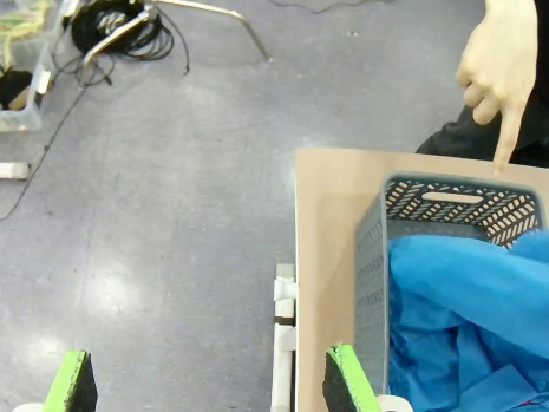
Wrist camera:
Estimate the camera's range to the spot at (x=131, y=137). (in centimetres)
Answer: 149.2
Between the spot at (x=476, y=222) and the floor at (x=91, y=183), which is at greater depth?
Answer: floor at (x=91, y=183)
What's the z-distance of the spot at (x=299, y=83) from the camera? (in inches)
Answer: 64.7
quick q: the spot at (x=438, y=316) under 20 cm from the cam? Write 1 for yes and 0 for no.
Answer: 0
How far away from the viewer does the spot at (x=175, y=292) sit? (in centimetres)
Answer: 133.0
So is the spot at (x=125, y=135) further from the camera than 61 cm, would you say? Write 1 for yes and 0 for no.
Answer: 1
